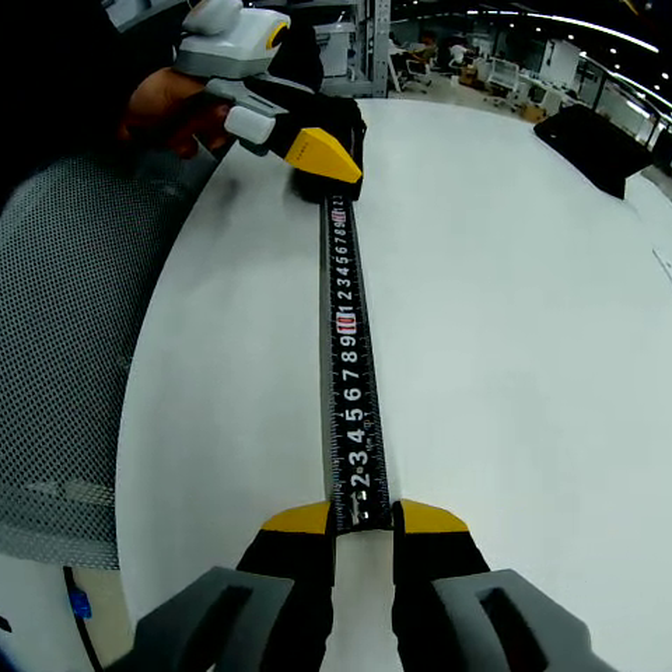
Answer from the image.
Operator: So how far away from us is the tape measure in this picture, in centimeters? A rough figure will do.
Robot: It's about 12 centimetres away.
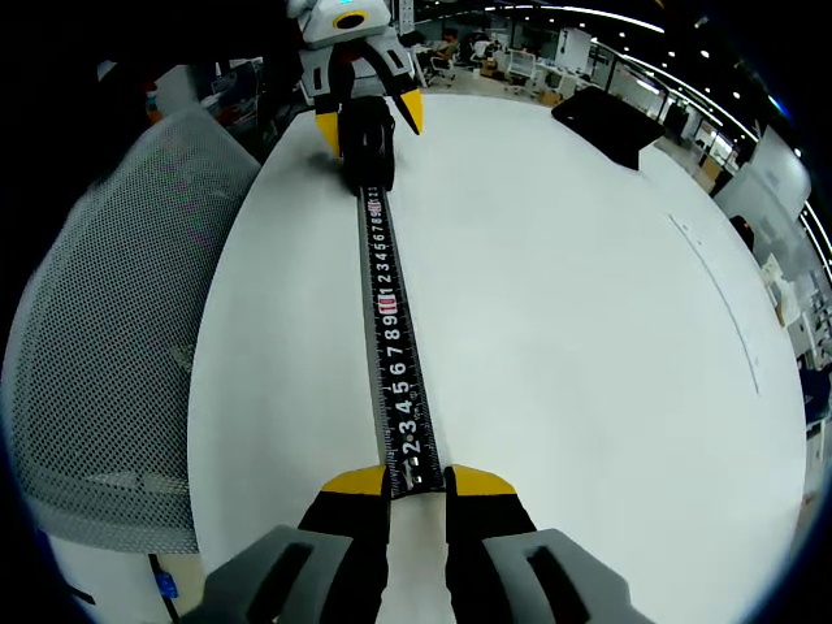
Operator: So how far away from us is the tape measure in this picture, in centimeters? A rough figure will do.
Robot: It's about 14 centimetres away.
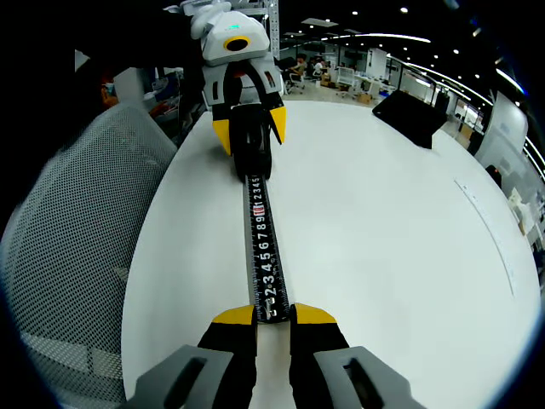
Operator: So how far away from us is the tape measure in this picture, in centimeters? A rough figure will do.
Robot: It's about 12 centimetres away.
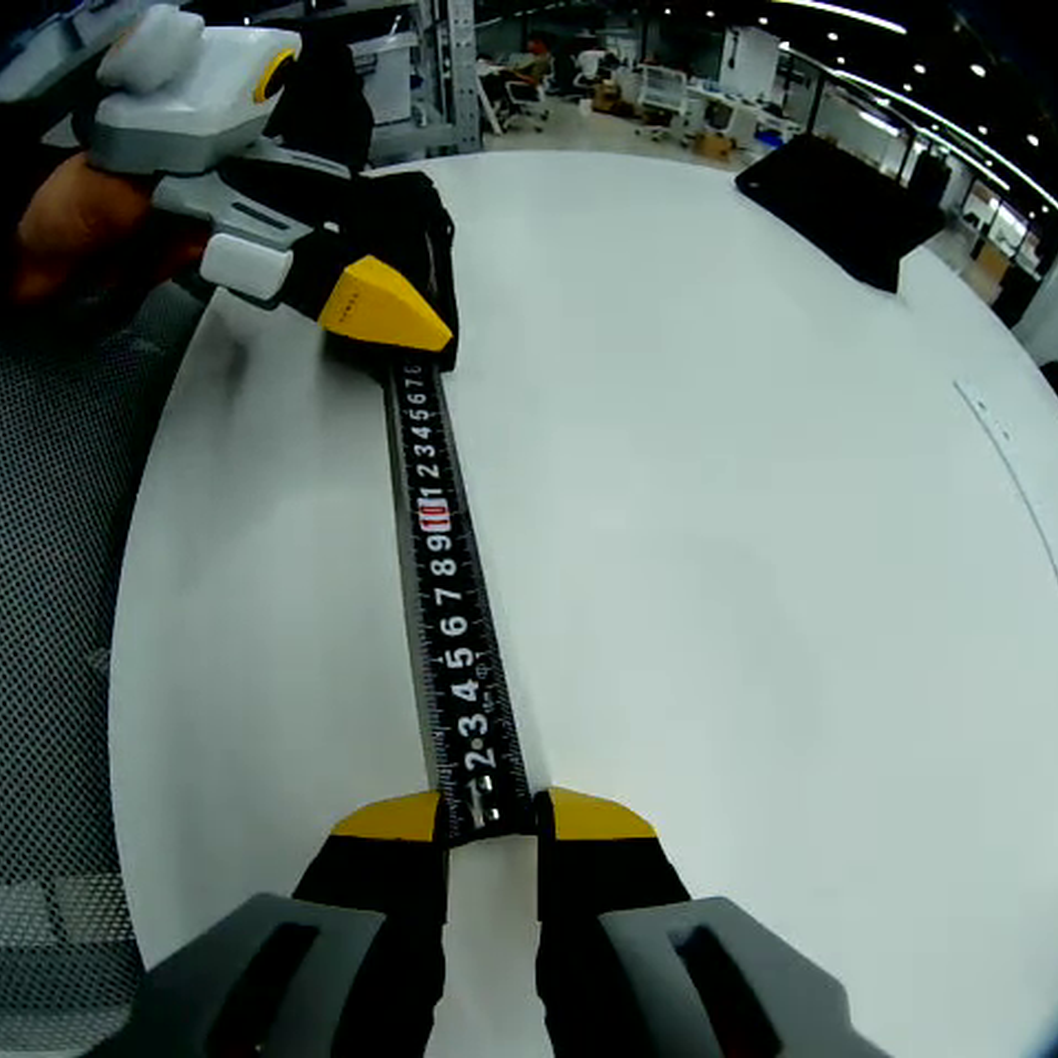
Operator: So how far away from us is the tape measure in this picture, in centimeters? A rough figure will do.
Robot: It's about 12 centimetres away.
